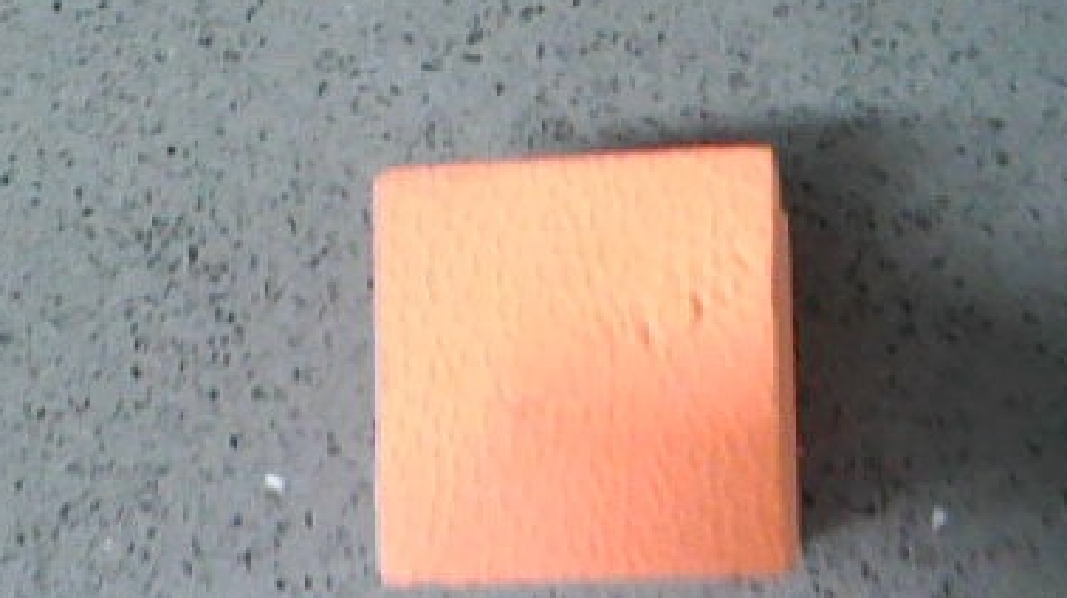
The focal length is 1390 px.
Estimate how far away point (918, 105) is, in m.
0.255
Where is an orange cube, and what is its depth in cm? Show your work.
Position in the image: (585, 320)
Edge pixels: (576, 156), (589, 579)
Size in the image = √((589 - 576)² + (579 - 156)²) = 423 px
True size ≈ 6.1 cm
Depth = focal length × true size / size in the image = 1390 × 6.1 / 423 = 20.0 cm
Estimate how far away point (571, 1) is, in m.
0.266
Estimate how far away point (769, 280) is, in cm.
19.6
